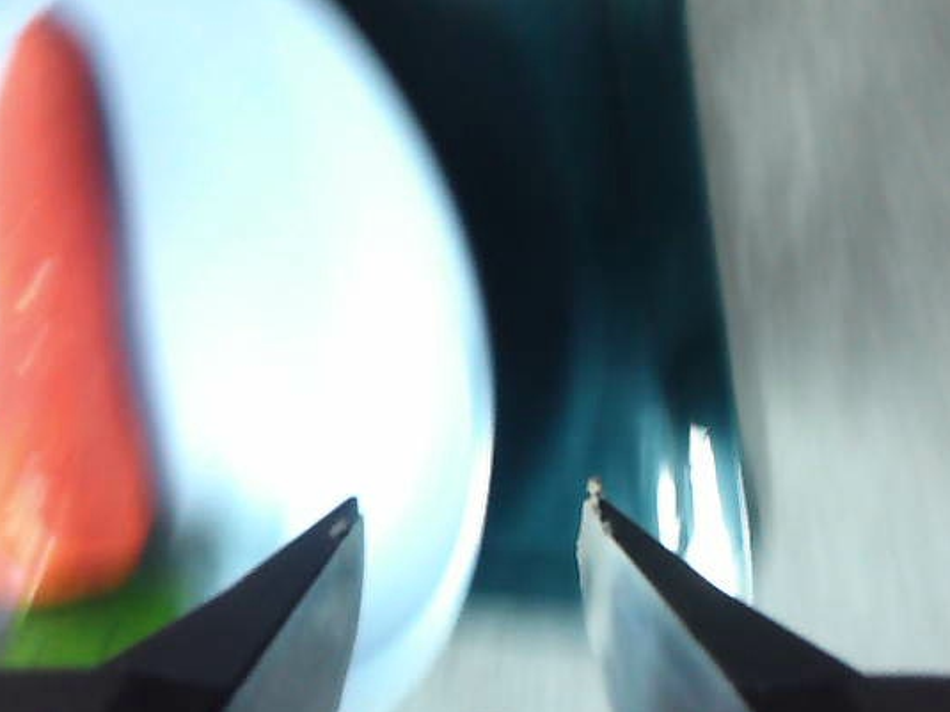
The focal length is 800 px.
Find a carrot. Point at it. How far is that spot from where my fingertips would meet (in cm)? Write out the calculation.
Where the fingertips would meet: at (480, 555), depth ~ 12.3 cm
Carrot: at (59, 476), depth ~ 19.0 cm
Forward = object depth - fingertip depth = 19.0 - 12.3 = 6.7 cm
Right of the fingertips ~ -9.9 cm
Down from the fingertips ~ -0.3 cm
Distance = sqrt(forward**2 + right**2 + down**2) = sqrt(6.7**2 + (-9.9)**2 + (-0.3)**2) = 12.0 cm
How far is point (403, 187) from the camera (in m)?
0.157
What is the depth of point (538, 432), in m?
0.171
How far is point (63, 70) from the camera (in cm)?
17.9
